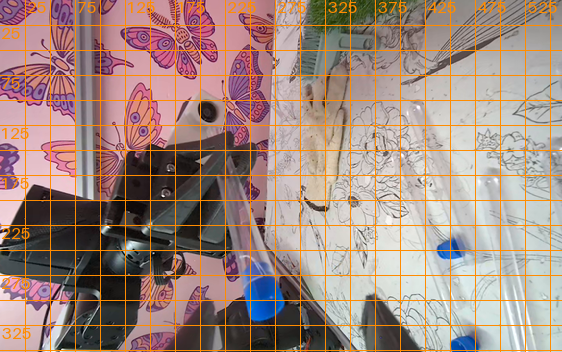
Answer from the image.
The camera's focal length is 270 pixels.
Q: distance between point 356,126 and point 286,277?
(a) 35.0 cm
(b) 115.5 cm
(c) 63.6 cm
a
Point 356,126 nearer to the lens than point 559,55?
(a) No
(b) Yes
a
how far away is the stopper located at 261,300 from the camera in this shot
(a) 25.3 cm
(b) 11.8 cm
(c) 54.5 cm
b
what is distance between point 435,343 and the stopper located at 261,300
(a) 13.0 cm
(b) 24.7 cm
b
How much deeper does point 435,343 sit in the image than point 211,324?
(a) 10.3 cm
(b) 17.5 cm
b
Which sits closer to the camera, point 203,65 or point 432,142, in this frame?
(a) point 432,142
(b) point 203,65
a
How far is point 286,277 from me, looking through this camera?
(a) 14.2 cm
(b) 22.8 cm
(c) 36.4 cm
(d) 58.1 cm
d
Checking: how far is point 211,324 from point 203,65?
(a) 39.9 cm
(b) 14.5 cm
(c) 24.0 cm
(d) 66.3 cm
d
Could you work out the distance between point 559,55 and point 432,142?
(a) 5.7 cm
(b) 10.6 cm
b
